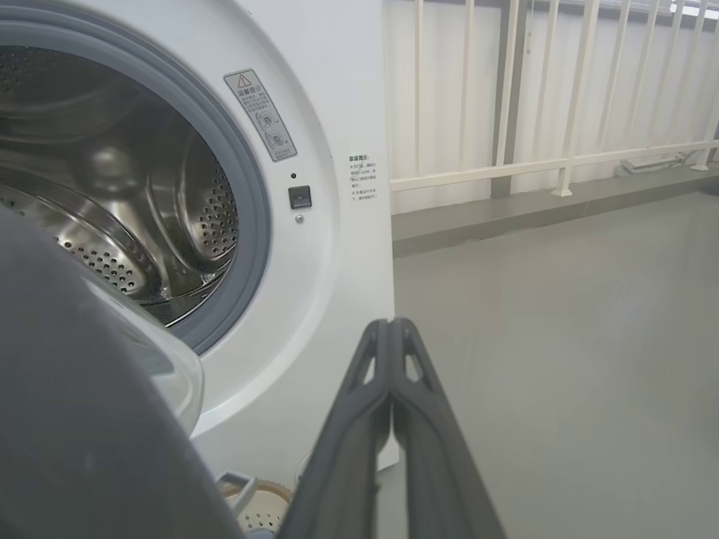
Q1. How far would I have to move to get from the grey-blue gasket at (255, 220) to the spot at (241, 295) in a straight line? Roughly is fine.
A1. 83 millimeters

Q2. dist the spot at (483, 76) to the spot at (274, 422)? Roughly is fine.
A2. 1251 millimeters

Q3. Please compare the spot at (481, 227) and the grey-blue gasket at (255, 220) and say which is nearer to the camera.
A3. The grey-blue gasket at (255, 220)

